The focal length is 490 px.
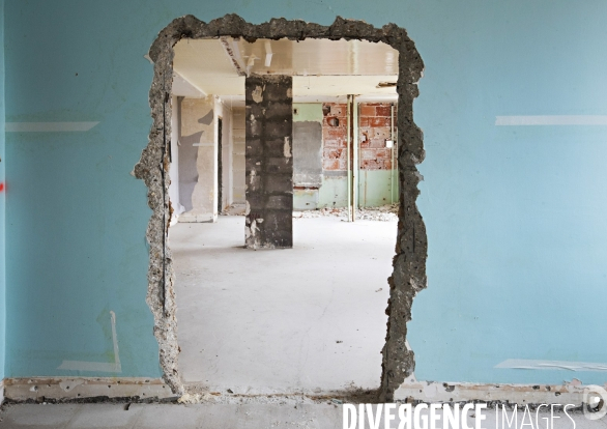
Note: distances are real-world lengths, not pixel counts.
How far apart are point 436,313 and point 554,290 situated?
62 centimetres

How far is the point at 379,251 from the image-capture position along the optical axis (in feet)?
23.8

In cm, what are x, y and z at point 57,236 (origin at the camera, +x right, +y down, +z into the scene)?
(-129, 12, 256)

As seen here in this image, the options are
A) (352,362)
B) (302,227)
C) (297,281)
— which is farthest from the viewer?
(302,227)

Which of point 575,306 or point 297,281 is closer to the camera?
point 575,306

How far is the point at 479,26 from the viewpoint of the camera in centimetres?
249

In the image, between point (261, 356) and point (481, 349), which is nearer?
point (481, 349)

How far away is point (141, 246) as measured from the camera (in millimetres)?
2551

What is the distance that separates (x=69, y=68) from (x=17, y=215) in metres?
0.81

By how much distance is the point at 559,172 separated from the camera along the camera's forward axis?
2.54 m

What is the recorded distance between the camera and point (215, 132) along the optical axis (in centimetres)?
1048

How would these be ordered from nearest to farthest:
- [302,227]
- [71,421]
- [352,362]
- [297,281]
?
[71,421]
[352,362]
[297,281]
[302,227]

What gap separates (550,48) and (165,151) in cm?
206

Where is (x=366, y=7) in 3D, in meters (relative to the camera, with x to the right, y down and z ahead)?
(0.32, -1.04, 2.47)

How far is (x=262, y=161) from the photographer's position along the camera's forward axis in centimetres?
748

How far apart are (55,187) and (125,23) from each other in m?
0.91

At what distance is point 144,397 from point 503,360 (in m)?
1.90

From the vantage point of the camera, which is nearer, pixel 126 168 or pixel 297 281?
pixel 126 168

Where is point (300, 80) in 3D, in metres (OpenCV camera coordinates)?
(-0.05, -2.36, 8.62)

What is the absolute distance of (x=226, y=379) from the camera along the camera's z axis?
9.49 ft

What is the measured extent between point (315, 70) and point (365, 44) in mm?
1939

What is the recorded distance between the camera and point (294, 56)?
6.23 metres

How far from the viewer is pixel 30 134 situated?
253 centimetres
